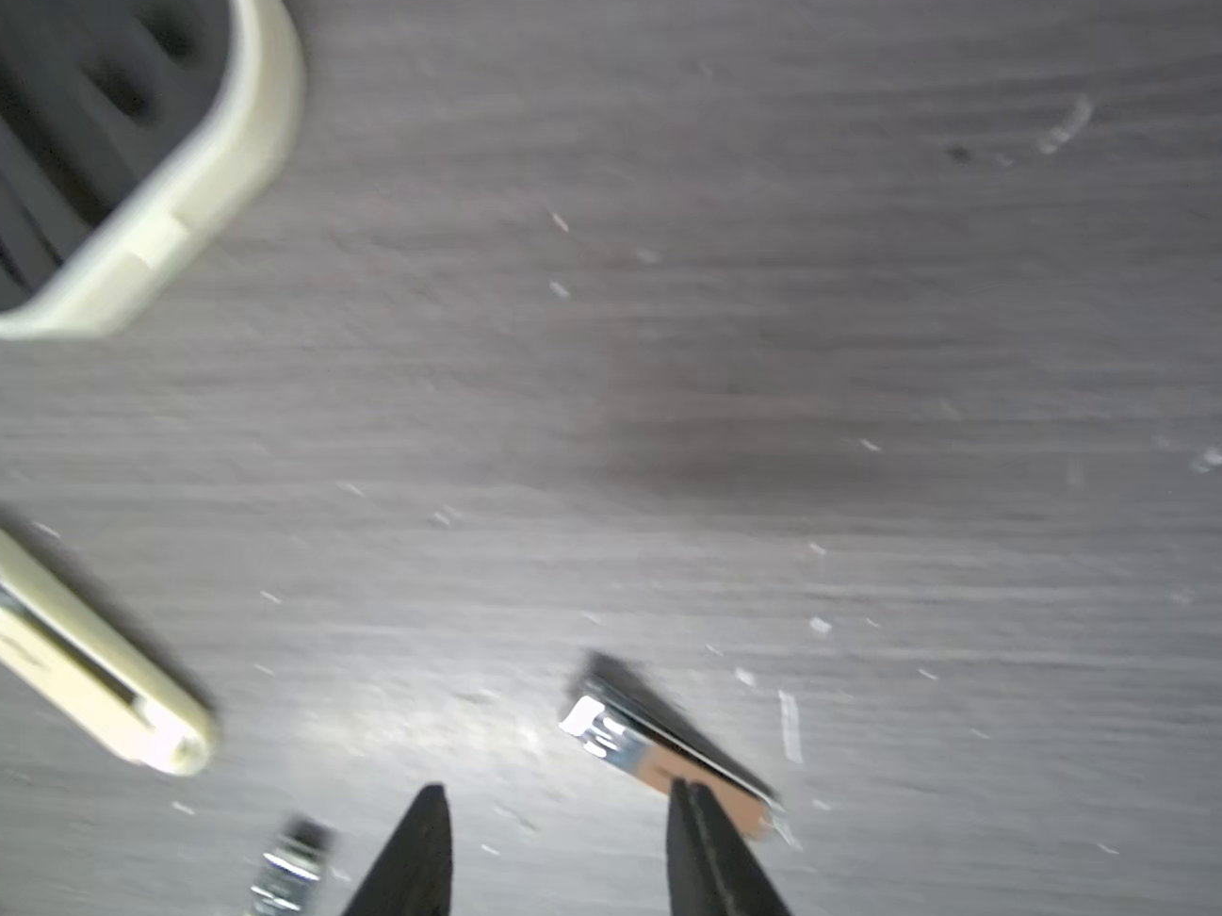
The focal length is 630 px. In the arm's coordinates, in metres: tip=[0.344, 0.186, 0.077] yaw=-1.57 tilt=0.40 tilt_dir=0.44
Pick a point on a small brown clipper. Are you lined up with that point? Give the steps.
Small brown clipper: at (666, 748)
Spot straight below the gripper: (634, 639)
Error right in the picture ~ 0.008 m
Error up in the picture ~ -0.026 m
Picture right, in the arm's axes = (cos(yaw), sin(yaw)) = (cos(-1.57), sin(-1.57)) = (0.001, -1.000)
Picture up, in the arm's axes = (-sin(yaw), cos(yaw)) = (1.000, 0.001)
Move = error right * picture right + error up * picture up = 0.008 * (0.001, -1.000) + (-0.026) * (1.000, 0.001) = (-0.026, -0.008) m
Target = tip + move = (0.344, 0.186) + (-0.026, -0.008) = (0.318, 0.178) m
Length of the move = sqrt((-0.026)**2 + (-0.008)**2) = 0.027 m
Lined up (within 0.02 m)? 0.027 >= 0.02, so no
